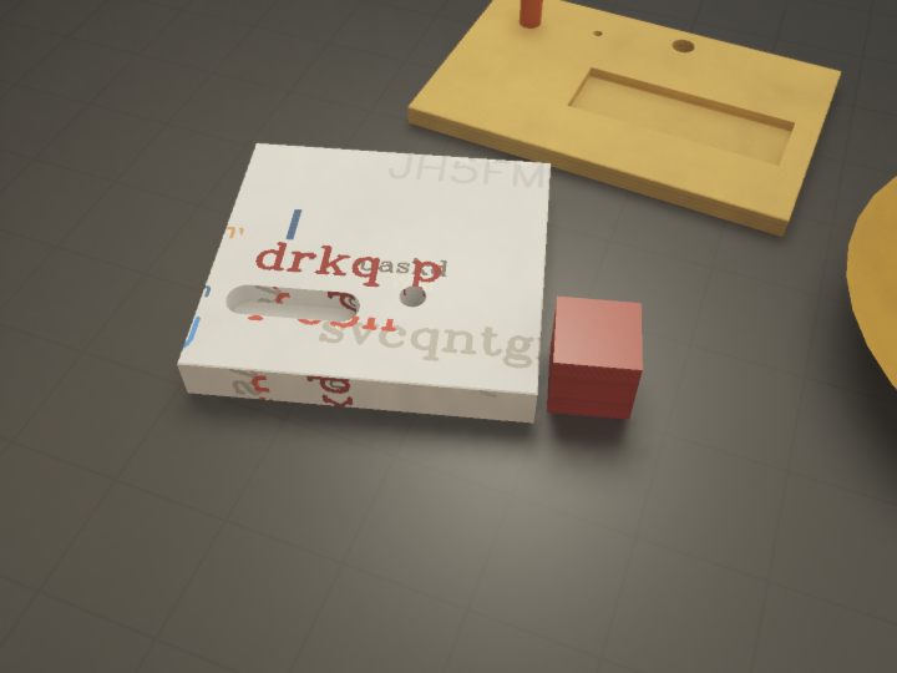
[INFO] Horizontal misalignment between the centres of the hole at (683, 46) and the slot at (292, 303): 24 cm
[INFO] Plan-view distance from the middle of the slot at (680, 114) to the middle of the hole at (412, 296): 17 cm
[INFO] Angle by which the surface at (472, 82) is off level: 0 deg
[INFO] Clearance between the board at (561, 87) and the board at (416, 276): 2 cm
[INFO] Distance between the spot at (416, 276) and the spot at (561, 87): 14 cm
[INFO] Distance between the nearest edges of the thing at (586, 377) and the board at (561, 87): 9 cm
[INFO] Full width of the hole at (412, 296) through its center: 1 cm
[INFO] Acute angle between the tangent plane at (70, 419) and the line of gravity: 90 deg
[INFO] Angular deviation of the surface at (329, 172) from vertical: 90 deg
